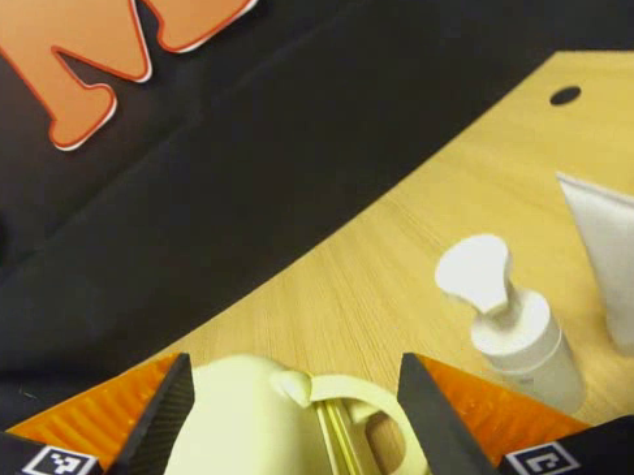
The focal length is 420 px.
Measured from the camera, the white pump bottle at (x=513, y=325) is 214mm away.
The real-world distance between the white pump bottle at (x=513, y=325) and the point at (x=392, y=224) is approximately 438mm.
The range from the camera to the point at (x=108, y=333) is 751mm.
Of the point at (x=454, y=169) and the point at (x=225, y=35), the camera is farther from the point at (x=454, y=169).
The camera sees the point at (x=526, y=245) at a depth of 419mm.
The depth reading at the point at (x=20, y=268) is 630mm.
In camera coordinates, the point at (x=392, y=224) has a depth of 644mm.
